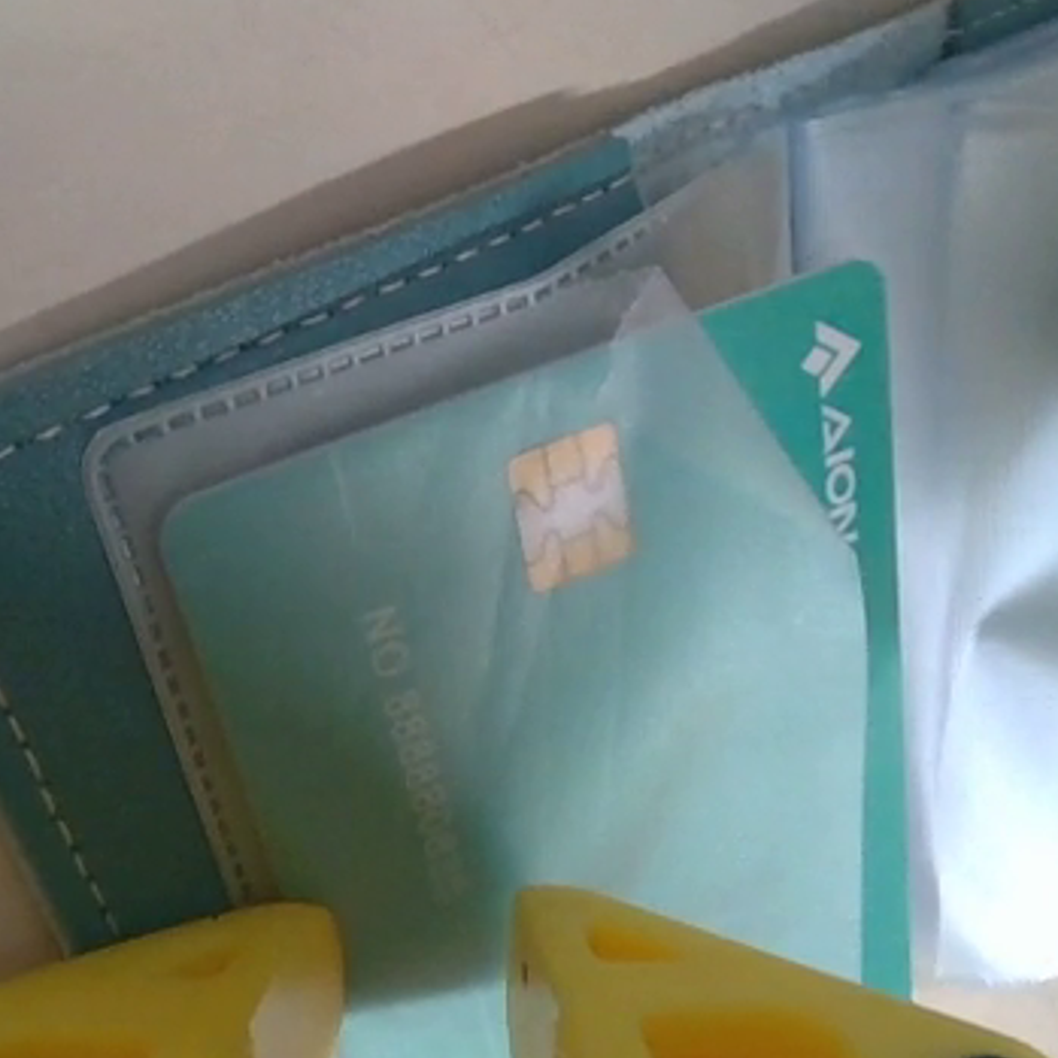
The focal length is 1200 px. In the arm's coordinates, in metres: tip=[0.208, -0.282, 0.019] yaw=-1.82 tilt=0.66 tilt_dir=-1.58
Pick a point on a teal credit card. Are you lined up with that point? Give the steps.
Teal credit card: pixel (553, 626)
Where the gripper would land if lowered straight down: (397, 945)
Offset right in the picture: about 0.011 m
Offset up in the picture: about 0.026 m
Picture right, in the arm's axes = (cos(yaw), sin(yaw)) = (cos(-1.82), sin(-1.82)) = (-0.247, -0.969)
Picture up, in the arm's axes = (-sin(yaw), cos(yaw)) = (0.969, -0.247)
Move = offset right * picture right + offset up * picture up = 0.011 * (-0.247, -0.969) + 0.026 * (0.969, -0.247) = (0.022, -0.017) m
New position = tip + move = (0.208, -0.282) + (0.022, -0.017) = (0.230, -0.299) m
Distance to move = sqrt(0.022^2 + (-0.017)^2) = 0.028 m
Lined up (within 0.02 m)? 0.028 >= 0.02, so no
